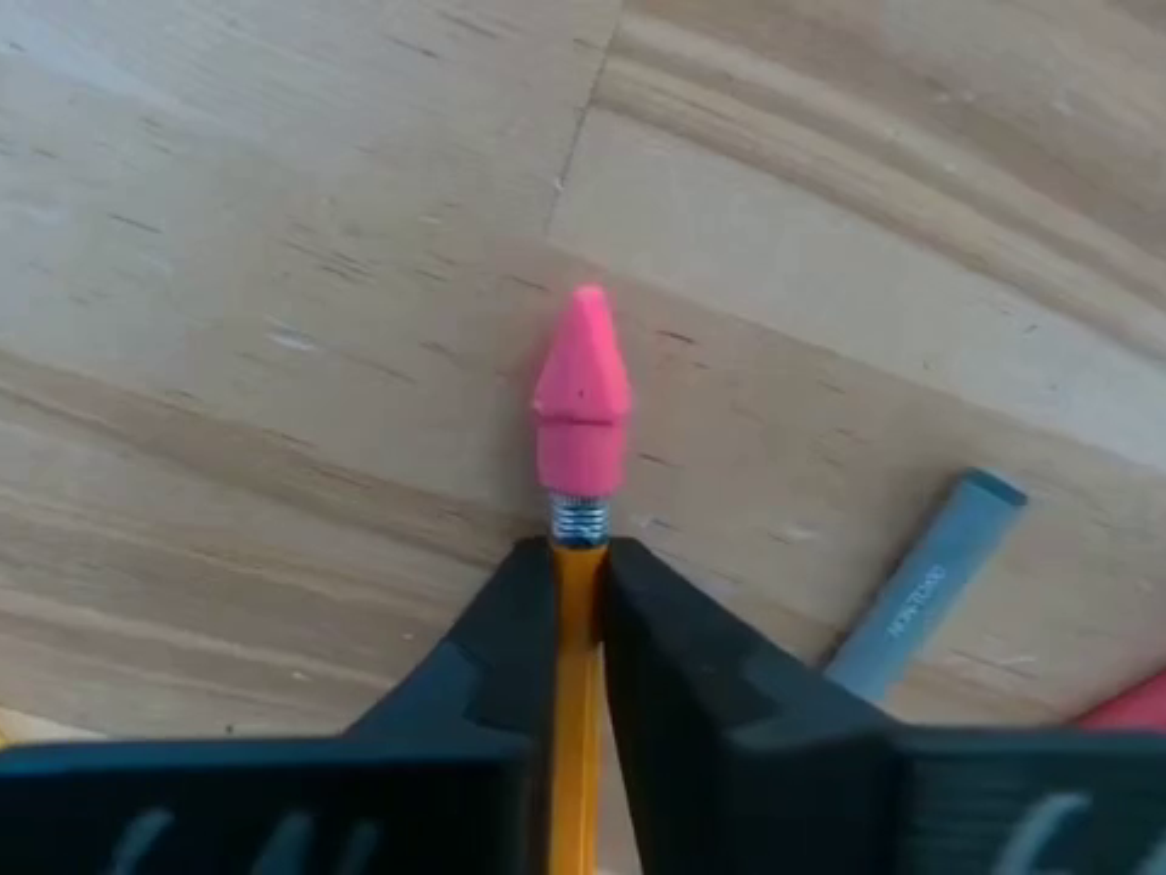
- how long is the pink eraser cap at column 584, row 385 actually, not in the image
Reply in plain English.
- Somewhere around 2.6 cm.
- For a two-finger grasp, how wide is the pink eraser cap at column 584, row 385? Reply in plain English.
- 1.2 cm
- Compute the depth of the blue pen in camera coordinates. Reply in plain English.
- Depth: 10.9 cm.
